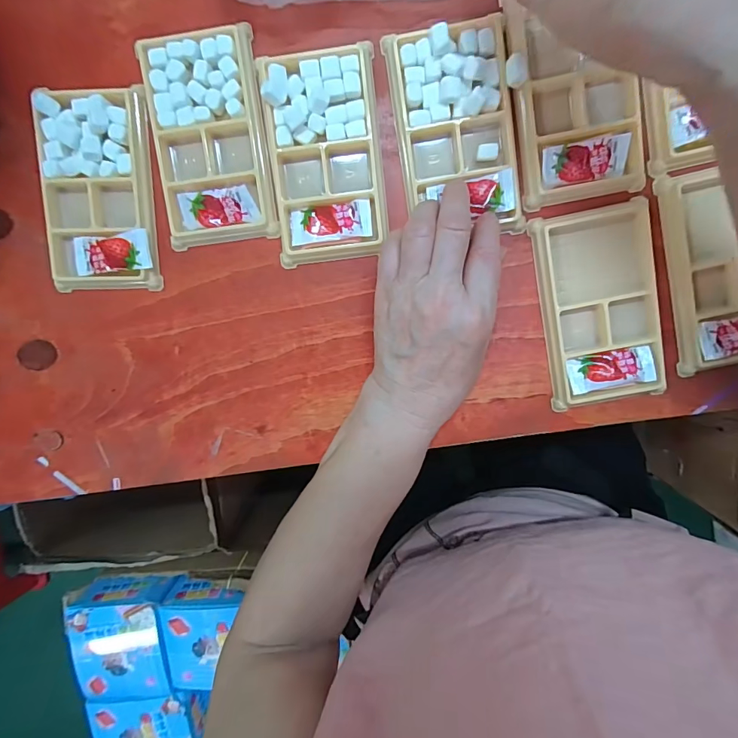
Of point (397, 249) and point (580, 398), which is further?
point (580, 398)

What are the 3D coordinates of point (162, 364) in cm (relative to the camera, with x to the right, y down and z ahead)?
(-16.0, -0.4, 32.3)

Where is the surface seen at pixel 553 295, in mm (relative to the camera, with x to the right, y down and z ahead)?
(128, -51, 290)

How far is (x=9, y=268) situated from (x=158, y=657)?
657 millimetres

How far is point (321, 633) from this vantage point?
11.94 inches

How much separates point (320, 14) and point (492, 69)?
0.121 meters

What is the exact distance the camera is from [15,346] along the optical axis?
12.81 inches

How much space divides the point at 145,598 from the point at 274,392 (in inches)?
22.64

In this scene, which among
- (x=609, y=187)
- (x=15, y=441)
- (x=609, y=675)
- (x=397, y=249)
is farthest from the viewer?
(x=15, y=441)

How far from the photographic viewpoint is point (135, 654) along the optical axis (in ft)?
2.236

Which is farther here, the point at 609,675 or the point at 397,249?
the point at 397,249

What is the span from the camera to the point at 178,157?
295mm

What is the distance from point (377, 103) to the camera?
28.6cm

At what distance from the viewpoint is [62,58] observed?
0.291 m

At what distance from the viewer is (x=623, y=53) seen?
182 mm

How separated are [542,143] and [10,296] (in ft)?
1.329

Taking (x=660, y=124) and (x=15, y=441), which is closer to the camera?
(x=660, y=124)

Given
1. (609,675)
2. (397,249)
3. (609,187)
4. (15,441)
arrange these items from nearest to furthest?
(609,675) → (397,249) → (609,187) → (15,441)

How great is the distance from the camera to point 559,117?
0.920 feet

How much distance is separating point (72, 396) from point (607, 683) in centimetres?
38.6

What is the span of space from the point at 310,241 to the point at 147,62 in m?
0.158

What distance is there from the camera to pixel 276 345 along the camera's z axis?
1.048 feet

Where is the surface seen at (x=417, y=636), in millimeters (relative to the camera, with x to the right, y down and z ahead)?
(30, 163, 259)
